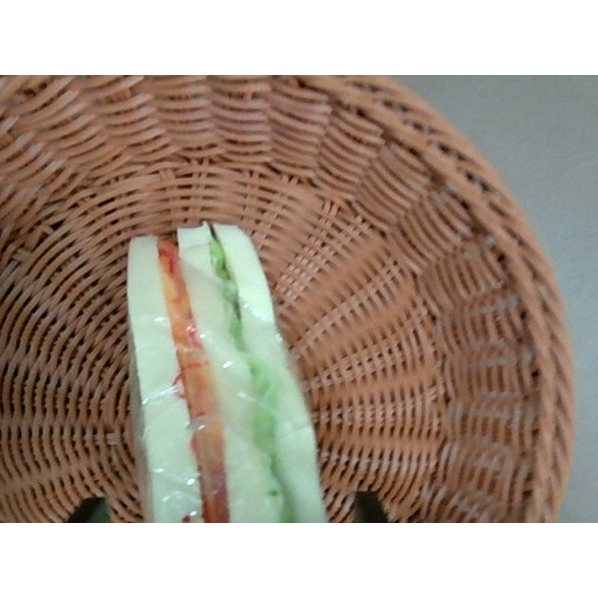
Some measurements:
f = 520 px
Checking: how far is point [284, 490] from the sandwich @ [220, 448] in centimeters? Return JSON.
{"estimate_cm": 2.0}

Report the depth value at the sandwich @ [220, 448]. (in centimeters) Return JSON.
{"estimate_cm": 13.6}

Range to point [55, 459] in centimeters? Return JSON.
{"estimate_cm": 22.7}

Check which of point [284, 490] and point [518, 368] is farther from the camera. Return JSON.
{"estimate": "point [518, 368]"}

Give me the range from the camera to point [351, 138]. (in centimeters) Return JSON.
{"estimate_cm": 19.9}

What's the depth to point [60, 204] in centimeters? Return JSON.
{"estimate_cm": 22.0}

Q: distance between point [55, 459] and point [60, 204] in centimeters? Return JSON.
{"estimate_cm": 11.2}

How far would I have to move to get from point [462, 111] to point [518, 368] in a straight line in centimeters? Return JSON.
{"estimate_cm": 11.8}

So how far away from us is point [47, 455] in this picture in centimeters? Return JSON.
{"estimate_cm": 22.5}

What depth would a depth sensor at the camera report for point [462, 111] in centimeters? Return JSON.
{"estimate_cm": 23.8}

